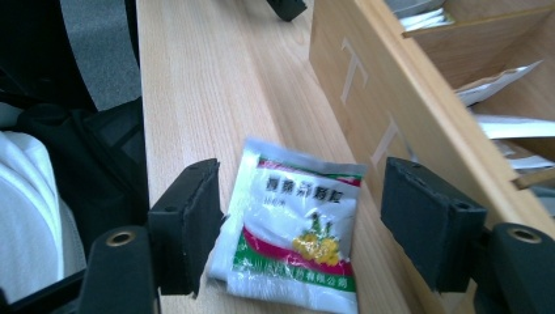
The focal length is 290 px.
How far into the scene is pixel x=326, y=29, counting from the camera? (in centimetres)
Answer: 17.2 centimetres.
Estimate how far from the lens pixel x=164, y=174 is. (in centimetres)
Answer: 16.9 centimetres.
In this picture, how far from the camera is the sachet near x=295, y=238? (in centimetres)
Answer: 14.2 centimetres.
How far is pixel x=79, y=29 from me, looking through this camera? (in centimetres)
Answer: 127.6 centimetres.
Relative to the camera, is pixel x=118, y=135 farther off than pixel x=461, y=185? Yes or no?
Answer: Yes.
